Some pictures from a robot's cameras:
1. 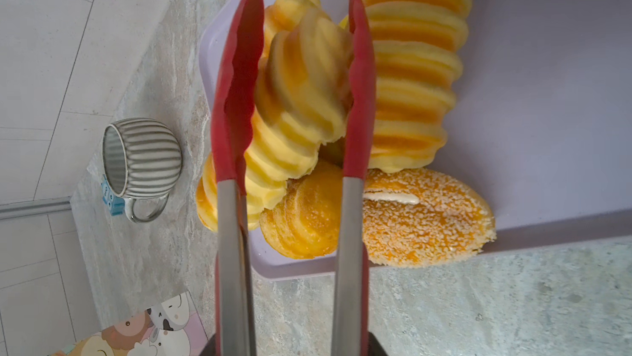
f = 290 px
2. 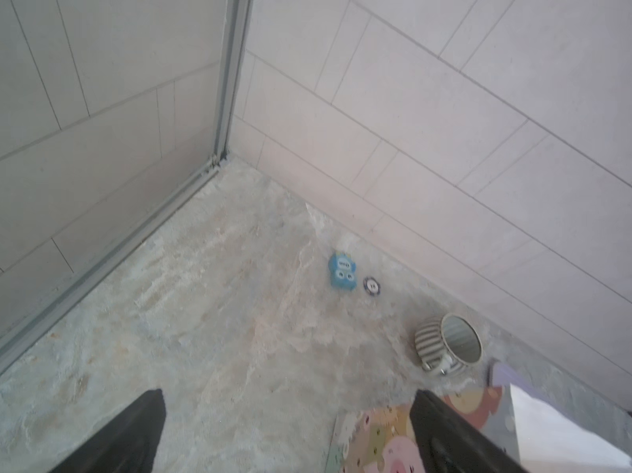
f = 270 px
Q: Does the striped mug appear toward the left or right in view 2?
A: Right.
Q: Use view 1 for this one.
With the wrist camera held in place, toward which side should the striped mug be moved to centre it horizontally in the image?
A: Right.
